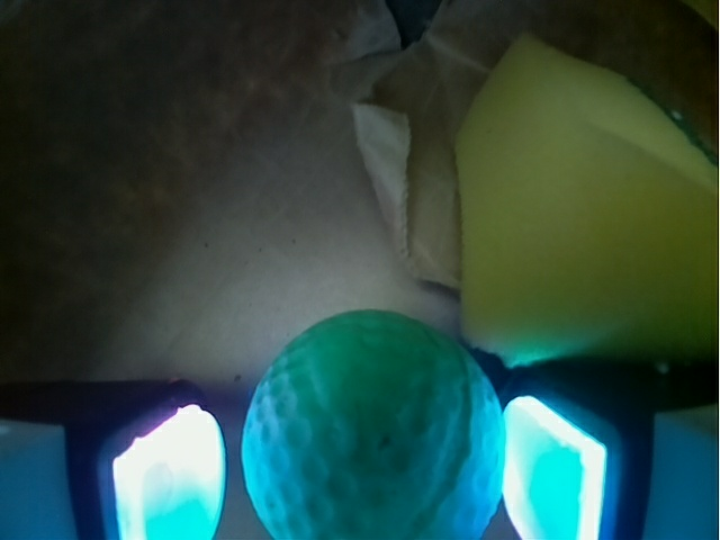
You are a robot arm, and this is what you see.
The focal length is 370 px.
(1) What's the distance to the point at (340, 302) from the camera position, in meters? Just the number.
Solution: 0.084
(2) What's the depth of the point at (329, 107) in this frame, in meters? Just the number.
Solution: 0.084
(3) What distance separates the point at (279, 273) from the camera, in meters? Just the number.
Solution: 0.085
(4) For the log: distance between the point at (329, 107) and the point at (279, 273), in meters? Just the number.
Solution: 0.040
